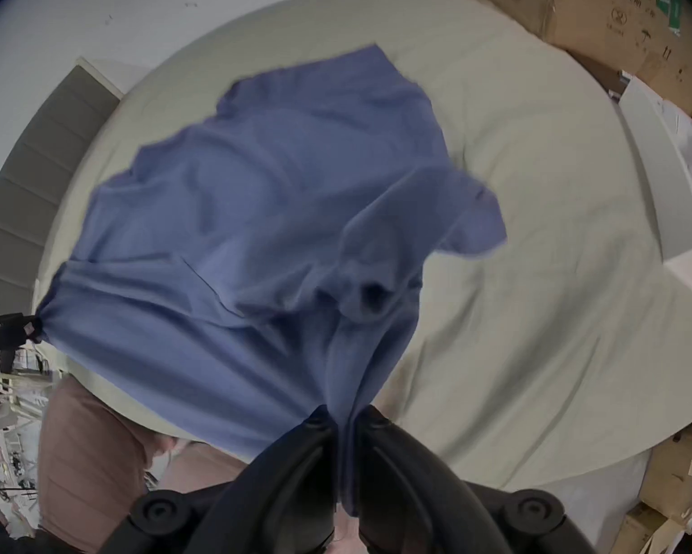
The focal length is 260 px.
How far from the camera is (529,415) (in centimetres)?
11.8

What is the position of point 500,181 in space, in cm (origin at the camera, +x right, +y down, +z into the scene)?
(11.8, -7.6, 16.7)

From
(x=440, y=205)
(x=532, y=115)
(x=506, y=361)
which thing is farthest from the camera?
(x=532, y=115)

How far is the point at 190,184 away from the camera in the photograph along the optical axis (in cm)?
21.3

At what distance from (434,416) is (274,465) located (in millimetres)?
111

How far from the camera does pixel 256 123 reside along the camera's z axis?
8.89 inches

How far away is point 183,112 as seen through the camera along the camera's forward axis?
0.320 m

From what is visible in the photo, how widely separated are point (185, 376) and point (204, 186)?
171 mm

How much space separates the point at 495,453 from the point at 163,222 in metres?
0.330

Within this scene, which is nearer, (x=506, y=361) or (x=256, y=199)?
(x=506, y=361)

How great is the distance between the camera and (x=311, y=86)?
0.775ft

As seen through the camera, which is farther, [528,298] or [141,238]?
[141,238]

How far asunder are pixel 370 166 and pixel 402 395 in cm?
16.3

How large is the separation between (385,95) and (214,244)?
8.29 inches

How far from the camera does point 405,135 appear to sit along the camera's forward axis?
195 millimetres

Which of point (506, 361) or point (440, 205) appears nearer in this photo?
point (506, 361)

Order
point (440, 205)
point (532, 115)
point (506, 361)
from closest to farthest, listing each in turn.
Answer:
point (506, 361), point (440, 205), point (532, 115)

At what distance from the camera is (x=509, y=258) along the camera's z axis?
15.0 centimetres

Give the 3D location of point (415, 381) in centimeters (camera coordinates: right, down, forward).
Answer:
(4.2, 6.2, 14.0)

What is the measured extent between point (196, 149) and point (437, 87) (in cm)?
26.1

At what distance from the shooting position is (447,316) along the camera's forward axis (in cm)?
14.8

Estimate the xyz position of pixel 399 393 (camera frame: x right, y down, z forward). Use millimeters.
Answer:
(32, 69, 140)

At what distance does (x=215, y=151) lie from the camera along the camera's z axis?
0.221 metres
